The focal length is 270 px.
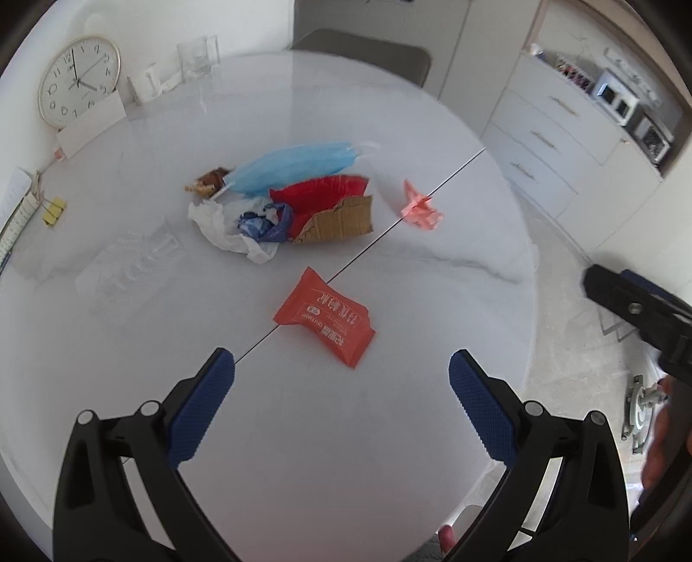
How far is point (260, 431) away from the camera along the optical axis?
0.18 meters

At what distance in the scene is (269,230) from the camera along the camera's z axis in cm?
23.7

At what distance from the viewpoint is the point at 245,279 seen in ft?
0.80

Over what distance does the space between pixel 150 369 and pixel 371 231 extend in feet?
0.83

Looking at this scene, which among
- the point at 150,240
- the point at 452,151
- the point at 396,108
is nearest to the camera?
the point at 150,240

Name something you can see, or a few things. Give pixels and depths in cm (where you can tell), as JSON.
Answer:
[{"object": "orange snack packet", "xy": [325, 317], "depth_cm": 21.0}, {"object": "clear plastic tray", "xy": [129, 268]}, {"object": "wall clock", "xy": [78, 80]}, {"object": "pink crumpled paper", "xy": [419, 207], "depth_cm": 28.4}, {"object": "round white marble table", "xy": [389, 432], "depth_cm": 19.5}]

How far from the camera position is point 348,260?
264mm

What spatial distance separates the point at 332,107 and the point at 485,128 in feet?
5.30

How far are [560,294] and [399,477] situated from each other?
1.65 m

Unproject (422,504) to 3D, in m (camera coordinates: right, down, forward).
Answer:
(0.071, 0.195, 0.164)

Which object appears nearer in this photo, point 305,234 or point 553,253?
point 305,234

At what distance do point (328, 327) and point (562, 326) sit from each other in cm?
156.9

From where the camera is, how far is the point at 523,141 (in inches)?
50.38

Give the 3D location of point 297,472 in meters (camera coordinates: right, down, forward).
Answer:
(-0.035, 0.154, 0.172)

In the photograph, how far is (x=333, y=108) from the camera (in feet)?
1.33

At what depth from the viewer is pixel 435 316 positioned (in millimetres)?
246

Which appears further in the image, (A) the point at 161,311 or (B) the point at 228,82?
(B) the point at 228,82

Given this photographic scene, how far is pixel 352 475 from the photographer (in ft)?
0.57
